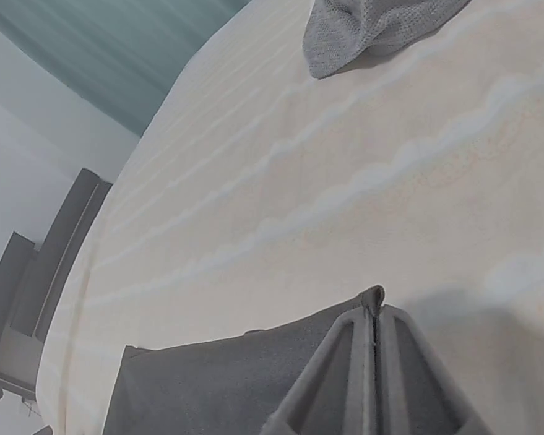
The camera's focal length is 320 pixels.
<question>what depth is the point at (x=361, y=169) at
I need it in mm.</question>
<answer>Somewhere near 175 mm.</answer>
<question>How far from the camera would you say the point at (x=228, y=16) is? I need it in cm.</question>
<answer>149 cm or so.</answer>
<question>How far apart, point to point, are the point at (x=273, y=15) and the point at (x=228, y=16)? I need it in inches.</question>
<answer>approx 44 in</answer>
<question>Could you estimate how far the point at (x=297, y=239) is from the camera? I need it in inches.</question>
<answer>8 in.</answer>
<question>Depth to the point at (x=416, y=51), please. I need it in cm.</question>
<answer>Somewhere near 18 cm.</answer>
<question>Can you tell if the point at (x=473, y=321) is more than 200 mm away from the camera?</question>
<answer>no</answer>
